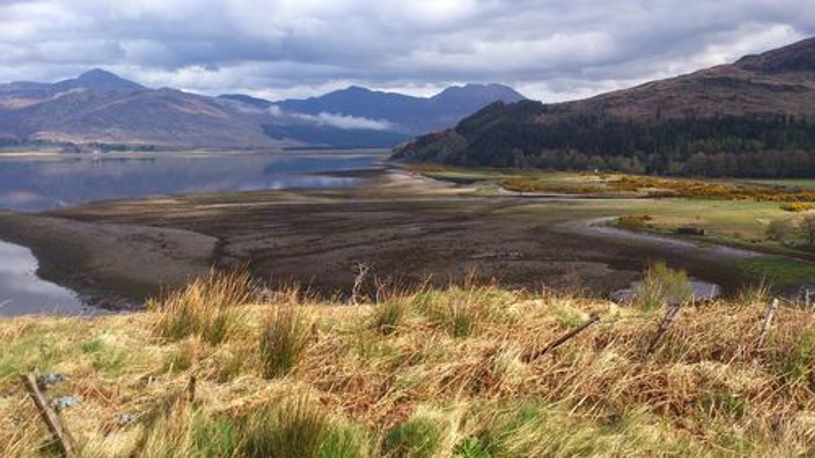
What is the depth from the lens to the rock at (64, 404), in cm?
546.9
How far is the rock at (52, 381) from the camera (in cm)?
626.8
